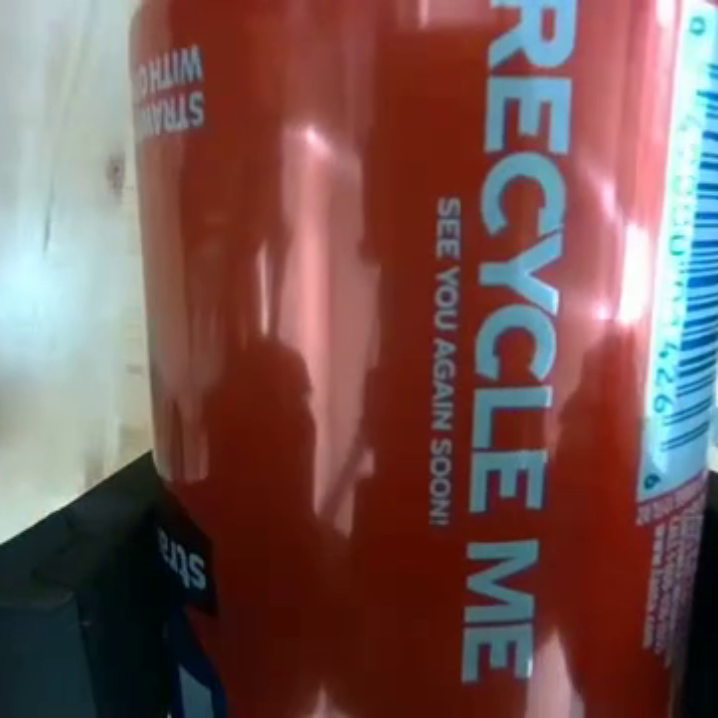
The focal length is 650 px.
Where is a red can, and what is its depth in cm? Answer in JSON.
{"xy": [441, 168], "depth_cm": 5.5}
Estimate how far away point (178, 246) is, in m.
0.064
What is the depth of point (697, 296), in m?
0.063
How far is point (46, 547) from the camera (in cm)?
6.6
